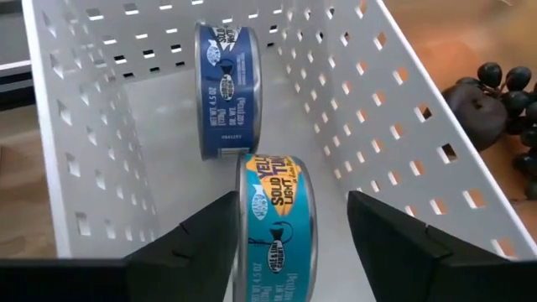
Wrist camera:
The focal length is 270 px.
the can at (226, 49) horizontal offset from tool tip (m; use signs: + is left) ... 0.033
wrist frame vert delta from the tool axis to the can at (226, 49) (m; count up as positive) ... 0.058
end effector to the can at (226, 49) axial (m) ... 0.055
